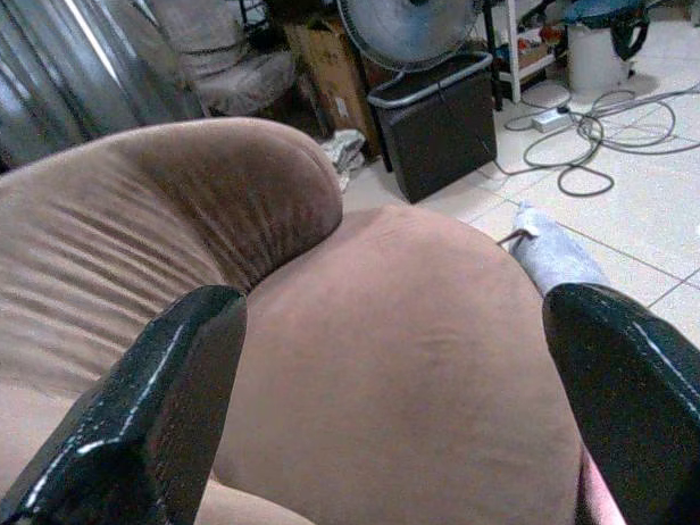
**How far is the point at <291, 239> from where the picture was taken? In mm, please. Roughly is fine. Return JSON.**
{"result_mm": 900}

**Which is nearer in depth, the point at <511, 496> or the point at <688, 356>? Return JSON.**
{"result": "point at <688, 356>"}

**What's the depth of the point at <385, 440> in this frame? In mm, please. Roughly is fine. Return JSON.**
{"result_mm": 536}

**I'd like the distance from the camera to the point at <306, 281>. In mm, please. Roughly is fine. Return JSON.**
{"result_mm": 830}

**How far off is the point at <511, 496> from the point at <306, 281>? In mm, please. Roughly is fine. Return JSON.**
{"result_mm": 479}

**How far off is the point at <500, 293> from whoever took this picture? In mm, please. Roughly is fine. Return JSON.**
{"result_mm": 660}

**How far is the point at <385, 440> located from the point at <500, 293>? In mm, please. Roughly is fine. Return JSON.**
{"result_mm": 265}

